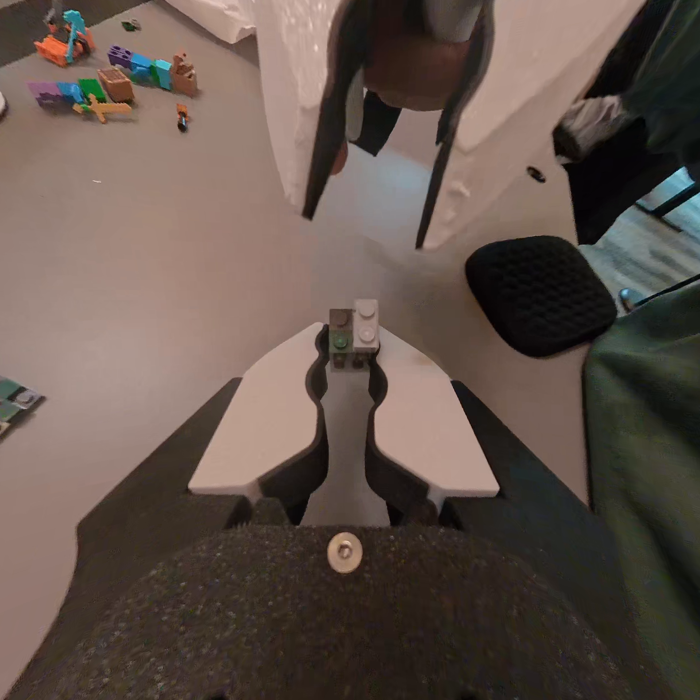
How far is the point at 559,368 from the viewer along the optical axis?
0.923 ft

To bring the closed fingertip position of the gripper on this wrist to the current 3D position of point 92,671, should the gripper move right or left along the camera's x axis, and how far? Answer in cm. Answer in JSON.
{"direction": "left", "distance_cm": 3.1}

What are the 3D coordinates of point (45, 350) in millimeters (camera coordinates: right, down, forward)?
(-162, 0, 157)

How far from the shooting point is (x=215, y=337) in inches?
7.44

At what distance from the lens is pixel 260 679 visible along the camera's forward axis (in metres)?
0.037

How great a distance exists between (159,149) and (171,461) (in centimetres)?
27.5

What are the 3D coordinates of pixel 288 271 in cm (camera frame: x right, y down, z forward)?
(-4.7, -6.1, 22.8)

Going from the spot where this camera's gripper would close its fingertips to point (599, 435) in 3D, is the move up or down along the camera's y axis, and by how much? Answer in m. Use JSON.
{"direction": "down", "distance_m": 0.078}

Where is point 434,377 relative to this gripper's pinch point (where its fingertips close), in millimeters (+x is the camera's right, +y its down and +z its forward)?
(29, 18, -48)

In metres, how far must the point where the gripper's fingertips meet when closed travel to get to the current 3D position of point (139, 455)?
0.125

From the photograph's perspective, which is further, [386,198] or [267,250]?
[386,198]

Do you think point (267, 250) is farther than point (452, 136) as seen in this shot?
Yes

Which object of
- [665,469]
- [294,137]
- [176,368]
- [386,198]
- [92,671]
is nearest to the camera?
[92,671]

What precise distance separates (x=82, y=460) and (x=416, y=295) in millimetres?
245

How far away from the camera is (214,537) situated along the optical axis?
0.166 feet

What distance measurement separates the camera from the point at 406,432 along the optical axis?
76 millimetres

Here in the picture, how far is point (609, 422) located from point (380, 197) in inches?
11.25

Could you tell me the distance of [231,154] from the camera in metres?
0.259

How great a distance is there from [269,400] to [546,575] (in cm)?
7.1

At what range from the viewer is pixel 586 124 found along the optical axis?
2.204ft

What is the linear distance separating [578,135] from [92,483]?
1.030 meters

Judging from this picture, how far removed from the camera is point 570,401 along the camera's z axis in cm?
26.8

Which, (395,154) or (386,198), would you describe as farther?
(395,154)

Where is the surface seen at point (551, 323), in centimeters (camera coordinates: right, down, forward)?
(18.7, -2.5, 27.3)

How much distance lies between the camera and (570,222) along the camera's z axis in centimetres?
40.8

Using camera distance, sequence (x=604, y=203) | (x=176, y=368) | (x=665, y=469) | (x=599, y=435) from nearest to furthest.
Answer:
(x=176, y=368), (x=665, y=469), (x=599, y=435), (x=604, y=203)

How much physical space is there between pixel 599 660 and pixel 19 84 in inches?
16.08
